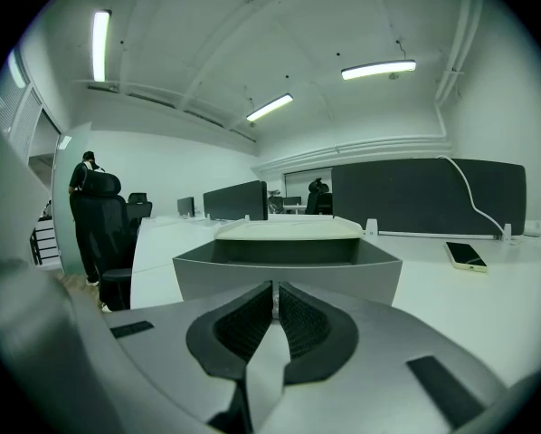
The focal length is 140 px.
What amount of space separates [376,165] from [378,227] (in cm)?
20.5

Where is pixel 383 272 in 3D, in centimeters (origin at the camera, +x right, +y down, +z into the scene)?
(9.1, 4.5, 8.7)

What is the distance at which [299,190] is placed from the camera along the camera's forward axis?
4109 millimetres

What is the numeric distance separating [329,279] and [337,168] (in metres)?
0.46

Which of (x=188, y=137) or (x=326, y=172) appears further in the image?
(x=326, y=172)

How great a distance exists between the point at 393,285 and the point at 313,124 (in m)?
4.11

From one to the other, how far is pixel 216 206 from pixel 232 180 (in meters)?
2.92

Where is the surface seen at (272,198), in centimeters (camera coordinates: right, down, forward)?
(5.7, -45.4, 340.1)

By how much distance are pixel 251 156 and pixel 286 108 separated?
189.7 centimetres

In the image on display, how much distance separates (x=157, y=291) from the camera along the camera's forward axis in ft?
0.56

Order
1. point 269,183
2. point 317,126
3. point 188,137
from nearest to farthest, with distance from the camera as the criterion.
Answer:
point 188,137, point 317,126, point 269,183

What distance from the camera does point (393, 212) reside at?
34.4cm

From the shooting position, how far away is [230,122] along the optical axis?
10.992ft

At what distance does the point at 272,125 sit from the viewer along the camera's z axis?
12.193 feet

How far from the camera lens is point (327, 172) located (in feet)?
11.29

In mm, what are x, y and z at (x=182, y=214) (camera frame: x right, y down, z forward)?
(-1317, -36, 1847)

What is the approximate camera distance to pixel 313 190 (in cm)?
166.9

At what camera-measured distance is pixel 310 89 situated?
7.240 feet

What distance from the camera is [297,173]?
4.07m

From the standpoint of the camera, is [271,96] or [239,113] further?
[239,113]

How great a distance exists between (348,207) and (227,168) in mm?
3795

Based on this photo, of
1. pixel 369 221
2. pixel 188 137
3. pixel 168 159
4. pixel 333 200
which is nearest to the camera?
pixel 369 221

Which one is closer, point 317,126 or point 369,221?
point 369,221
